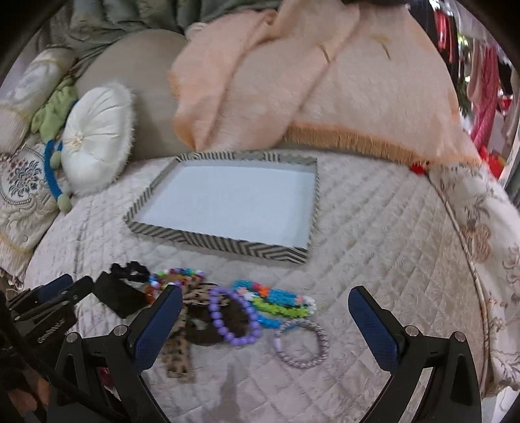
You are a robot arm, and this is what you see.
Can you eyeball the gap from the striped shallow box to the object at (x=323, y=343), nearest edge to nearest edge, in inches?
3.0 inches
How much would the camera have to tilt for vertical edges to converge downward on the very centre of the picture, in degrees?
47°
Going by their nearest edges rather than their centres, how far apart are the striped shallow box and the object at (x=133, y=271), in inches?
2.1 inches
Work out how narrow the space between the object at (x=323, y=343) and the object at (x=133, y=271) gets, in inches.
7.6 inches
